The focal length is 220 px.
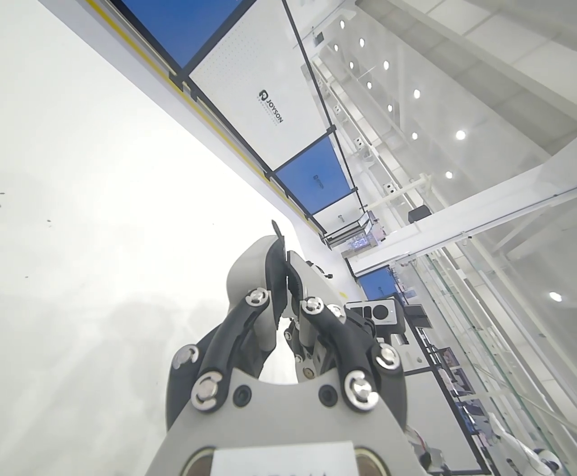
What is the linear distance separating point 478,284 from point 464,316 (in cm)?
68.8

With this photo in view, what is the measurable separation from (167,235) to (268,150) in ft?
7.64

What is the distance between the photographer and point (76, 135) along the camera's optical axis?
8.40 inches

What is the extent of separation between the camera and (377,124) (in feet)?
14.64

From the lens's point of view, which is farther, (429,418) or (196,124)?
(196,124)

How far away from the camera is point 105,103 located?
0.27 m

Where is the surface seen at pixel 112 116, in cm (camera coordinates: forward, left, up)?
(26.7, 22.4, 17.4)

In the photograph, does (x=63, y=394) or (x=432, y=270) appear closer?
(x=63, y=394)

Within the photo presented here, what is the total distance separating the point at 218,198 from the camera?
41.7 centimetres

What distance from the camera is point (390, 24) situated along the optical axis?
3361 mm

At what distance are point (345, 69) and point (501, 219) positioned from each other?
4572mm

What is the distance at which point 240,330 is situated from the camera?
0.257ft

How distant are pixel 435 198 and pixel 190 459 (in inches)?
187.98

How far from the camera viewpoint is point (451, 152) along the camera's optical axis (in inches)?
128.72

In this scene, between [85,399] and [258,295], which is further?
[85,399]

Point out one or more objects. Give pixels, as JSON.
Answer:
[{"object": "tie", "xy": [277, 234]}]

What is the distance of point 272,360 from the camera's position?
34.4 cm

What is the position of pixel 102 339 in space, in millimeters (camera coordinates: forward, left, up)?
(164, 146, -74)
